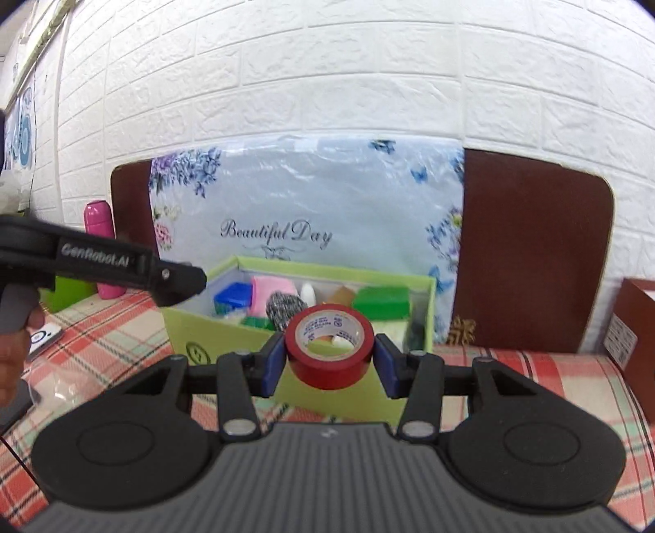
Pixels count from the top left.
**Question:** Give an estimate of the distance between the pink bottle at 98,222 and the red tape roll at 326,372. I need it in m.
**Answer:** 0.572

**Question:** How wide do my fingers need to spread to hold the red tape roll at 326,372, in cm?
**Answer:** 3.7

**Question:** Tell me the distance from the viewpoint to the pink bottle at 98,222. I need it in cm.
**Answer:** 46.1

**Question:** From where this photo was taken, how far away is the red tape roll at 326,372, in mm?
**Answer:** 116

